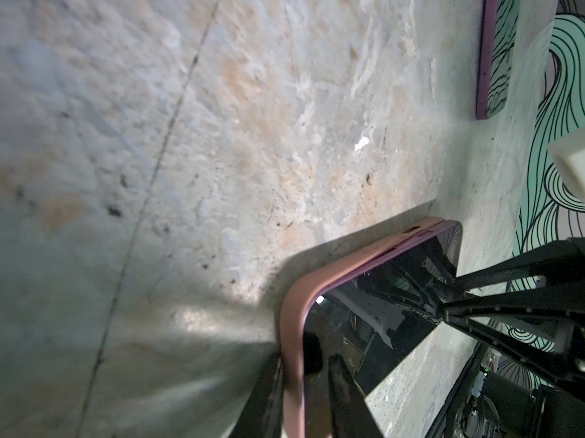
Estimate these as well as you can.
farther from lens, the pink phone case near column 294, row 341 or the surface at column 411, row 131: surface at column 411, row 131
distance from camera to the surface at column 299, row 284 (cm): 9.1
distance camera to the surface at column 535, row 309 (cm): 12.9
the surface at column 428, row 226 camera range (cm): 15.0
